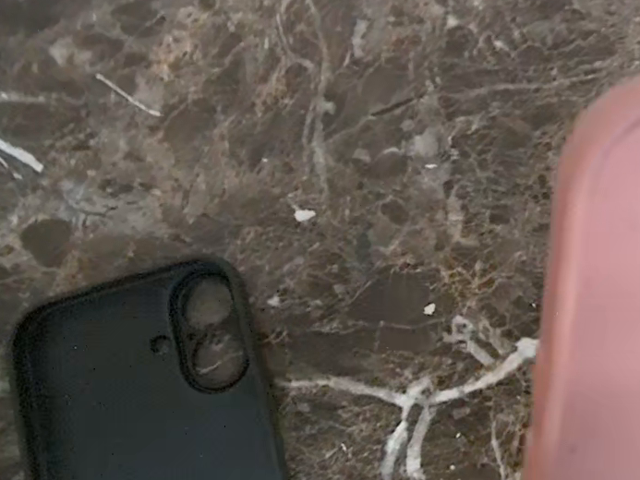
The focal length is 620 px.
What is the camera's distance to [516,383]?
0.698 feet

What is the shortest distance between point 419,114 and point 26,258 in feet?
0.473

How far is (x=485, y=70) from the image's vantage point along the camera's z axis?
244 millimetres

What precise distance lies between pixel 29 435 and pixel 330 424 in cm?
9.1

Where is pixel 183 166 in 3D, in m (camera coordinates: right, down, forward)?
(-0.045, -0.025, 0.254)

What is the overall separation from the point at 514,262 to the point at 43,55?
189mm

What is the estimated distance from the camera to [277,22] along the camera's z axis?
0.263 meters

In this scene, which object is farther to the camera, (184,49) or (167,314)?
(184,49)

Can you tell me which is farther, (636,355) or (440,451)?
(440,451)

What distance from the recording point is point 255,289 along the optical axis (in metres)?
0.239

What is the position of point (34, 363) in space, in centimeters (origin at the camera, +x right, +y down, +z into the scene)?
(-8.7, 3.8, 24.1)

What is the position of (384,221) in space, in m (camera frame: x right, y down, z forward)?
(0.025, -0.006, 0.236)

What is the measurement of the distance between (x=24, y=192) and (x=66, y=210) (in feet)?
0.051

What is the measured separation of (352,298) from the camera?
0.231 meters

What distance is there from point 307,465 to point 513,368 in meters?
0.077

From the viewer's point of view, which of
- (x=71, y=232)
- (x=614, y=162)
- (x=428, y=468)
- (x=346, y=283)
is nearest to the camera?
(x=614, y=162)

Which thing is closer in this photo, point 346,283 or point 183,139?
point 346,283

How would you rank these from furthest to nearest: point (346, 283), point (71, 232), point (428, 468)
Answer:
point (71, 232) > point (346, 283) > point (428, 468)

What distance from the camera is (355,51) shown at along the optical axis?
0.837ft

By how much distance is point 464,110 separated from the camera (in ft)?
0.792

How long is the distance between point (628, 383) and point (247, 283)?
0.580 ft

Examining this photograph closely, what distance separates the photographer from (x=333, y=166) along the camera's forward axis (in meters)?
0.245

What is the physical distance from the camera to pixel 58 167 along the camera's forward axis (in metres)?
0.262
